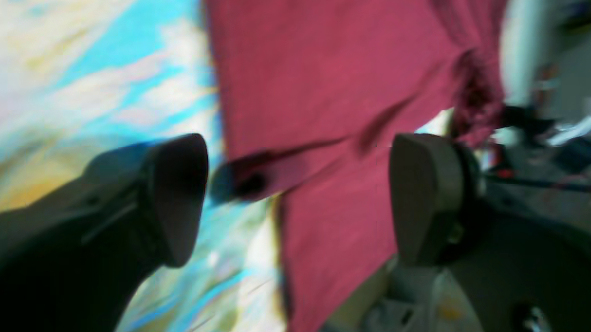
The surface at <60, 78> sits 0.095 m from the camera.
The distance of the surface at <440, 27> from the table at <49, 78> is about 0.303 m.
Measured point to point, the surface at <155, 253> and the surface at <280, 109> are 0.095 m apart.
In this image, the depth of the table at <49, 78> is roughly 0.093 m.
The distance from the camera to the surface at <356, 68> exceeds that to the surface at <280, 109> by 0.043 m.
Of the surface at <440, 27> and the surface at <322, 74>, the one farther from the camera is the surface at <440, 27>.
Judging by eye, the surface at <155, 253> is 0.083 m from the camera.
